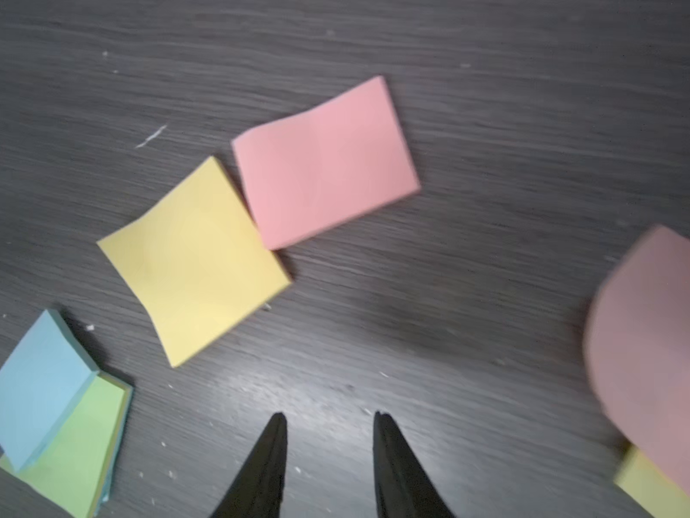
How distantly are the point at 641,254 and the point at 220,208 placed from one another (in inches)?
7.35

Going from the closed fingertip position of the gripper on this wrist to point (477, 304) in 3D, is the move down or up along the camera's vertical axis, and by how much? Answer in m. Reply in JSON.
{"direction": "up", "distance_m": 0.032}

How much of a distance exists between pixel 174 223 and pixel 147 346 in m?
0.072

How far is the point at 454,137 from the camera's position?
0.439 feet

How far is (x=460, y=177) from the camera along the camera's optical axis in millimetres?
134

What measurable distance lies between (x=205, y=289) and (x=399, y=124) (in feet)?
0.397

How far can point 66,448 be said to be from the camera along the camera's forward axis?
16.5 centimetres

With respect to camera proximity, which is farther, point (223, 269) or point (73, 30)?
point (73, 30)

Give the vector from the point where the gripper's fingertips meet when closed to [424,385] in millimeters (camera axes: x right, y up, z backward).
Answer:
(40, -4, -44)

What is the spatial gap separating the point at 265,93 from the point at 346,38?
1.84 inches

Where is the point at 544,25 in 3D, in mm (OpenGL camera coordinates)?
(84, 92, -127)

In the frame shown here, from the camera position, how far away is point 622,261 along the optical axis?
0.406 feet

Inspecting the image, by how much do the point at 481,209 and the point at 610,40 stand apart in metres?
0.078

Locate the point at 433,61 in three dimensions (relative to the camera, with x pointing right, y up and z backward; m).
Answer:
(0.040, 0.084, -0.135)

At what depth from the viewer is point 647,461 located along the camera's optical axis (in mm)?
120

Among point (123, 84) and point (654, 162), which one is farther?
point (123, 84)

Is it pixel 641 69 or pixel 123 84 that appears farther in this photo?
pixel 123 84

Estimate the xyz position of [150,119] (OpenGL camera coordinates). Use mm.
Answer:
(-110, 73, -161)

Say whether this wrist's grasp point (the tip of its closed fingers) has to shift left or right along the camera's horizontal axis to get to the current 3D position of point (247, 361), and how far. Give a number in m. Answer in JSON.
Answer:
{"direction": "left", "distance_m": 0.050}

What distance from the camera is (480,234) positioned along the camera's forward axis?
0.133 meters

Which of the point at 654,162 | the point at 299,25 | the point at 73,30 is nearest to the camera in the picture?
the point at 654,162

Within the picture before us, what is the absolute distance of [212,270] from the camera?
145 mm

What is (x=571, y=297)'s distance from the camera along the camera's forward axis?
127 millimetres

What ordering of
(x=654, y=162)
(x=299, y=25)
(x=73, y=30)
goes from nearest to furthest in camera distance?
1. (x=654, y=162)
2. (x=299, y=25)
3. (x=73, y=30)

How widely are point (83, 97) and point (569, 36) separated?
0.254 m

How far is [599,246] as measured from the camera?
12.5 cm

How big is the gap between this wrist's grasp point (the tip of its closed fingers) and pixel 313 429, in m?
0.064
